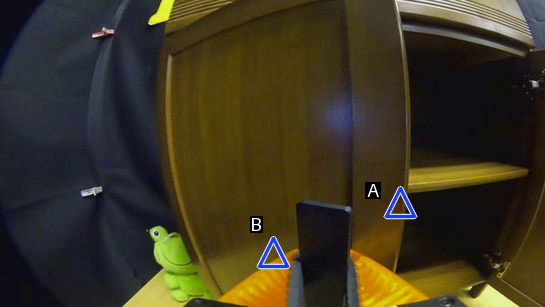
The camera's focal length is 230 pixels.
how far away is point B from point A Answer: 0.138 meters
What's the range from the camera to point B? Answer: 0.201 meters
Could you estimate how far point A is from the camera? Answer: 0.118 meters
